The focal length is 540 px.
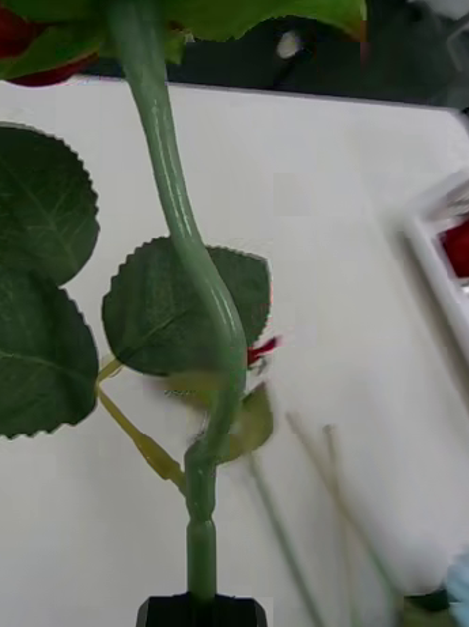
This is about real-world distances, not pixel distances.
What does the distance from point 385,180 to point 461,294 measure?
0.623 feet

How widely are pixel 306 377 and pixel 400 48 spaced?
2994mm

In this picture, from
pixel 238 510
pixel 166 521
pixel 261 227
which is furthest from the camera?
pixel 261 227

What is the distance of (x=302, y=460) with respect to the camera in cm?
47.1

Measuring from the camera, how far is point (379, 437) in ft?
1.800

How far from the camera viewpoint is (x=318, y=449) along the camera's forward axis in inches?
19.26

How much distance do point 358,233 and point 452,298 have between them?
5.64 inches

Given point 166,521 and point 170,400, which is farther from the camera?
point 170,400

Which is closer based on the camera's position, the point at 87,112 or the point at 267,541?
the point at 267,541

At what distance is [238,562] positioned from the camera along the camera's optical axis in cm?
39.4

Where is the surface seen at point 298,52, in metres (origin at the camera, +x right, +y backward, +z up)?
(0.256, -2.235, 1.056)

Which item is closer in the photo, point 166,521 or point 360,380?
point 166,521

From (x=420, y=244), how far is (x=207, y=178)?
1.017 feet

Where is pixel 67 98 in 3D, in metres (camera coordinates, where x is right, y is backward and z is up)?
(-0.145, -0.465, 0.186)

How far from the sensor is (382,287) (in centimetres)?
65.3

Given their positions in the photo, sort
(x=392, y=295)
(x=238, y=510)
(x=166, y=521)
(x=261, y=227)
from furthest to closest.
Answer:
(x=392, y=295) → (x=261, y=227) → (x=238, y=510) → (x=166, y=521)

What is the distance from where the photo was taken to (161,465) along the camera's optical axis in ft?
1.224

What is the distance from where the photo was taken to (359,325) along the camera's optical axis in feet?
1.964

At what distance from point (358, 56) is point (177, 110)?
240.8cm

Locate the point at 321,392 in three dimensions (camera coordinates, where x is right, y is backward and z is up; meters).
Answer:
(0.084, -0.520, -0.077)

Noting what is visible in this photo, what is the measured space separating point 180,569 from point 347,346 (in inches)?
11.74

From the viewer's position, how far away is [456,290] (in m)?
0.682

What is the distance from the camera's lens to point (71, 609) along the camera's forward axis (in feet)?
1.018
